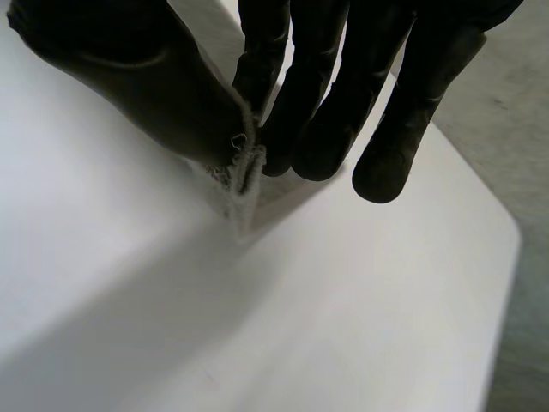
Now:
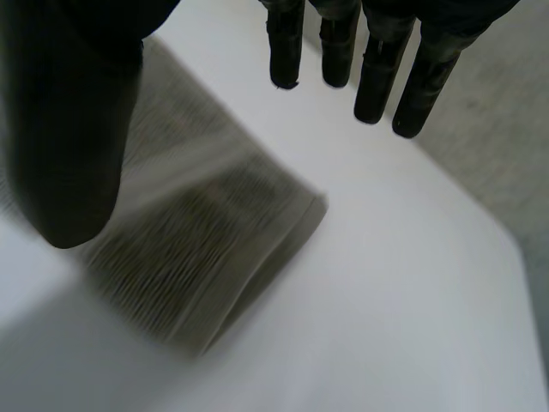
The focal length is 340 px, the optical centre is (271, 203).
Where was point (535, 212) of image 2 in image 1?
[541, 205]
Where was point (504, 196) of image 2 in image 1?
[515, 188]
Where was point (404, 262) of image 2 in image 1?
[399, 228]
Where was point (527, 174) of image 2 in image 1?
[539, 171]
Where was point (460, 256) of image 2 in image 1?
[454, 232]
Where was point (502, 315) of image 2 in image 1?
[478, 282]
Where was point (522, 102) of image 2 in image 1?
[543, 105]
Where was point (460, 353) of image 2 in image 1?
[427, 299]
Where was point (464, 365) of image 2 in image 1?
[428, 307]
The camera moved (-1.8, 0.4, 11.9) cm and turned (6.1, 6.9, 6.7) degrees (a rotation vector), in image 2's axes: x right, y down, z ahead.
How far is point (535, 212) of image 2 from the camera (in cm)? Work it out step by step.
Same point in image 1: (541, 205)
Lens distortion: small
Corrected for the turn = (541, 205) rotated by (-6.1, -6.9, -6.7) degrees = (481, 213)
Parallax in x = 481 − 535 = -54 px
Pixels from centre = 481 − 271 = 210 px
Depth = (focal length × move right − pixels from centre × move ahead) / parallax = (340 × (-1.8) − 210 × 11.9) / (-54) = (-612 − 2499) / (-54) = -3111 / (-54) = 57.6 cm
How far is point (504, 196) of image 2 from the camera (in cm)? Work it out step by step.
Same point in image 1: (515, 188)
Lens distortion: small
Corrected for the turn = (515, 188) rotated by (-6.1, -6.9, -6.7) degrees = (456, 200)
Parallax in x = 456 − 504 = -48 px
Pixels from centre = 456 − 271 = 185 px
Depth = (focal length × move right − pixels from centre × move ahead) / parallax = (340 × (-1.8) − 185 × 11.9) / (-48) = (-612 − 2201.5) / (-48) = -2813.5 / (-48) = 58.6 cm
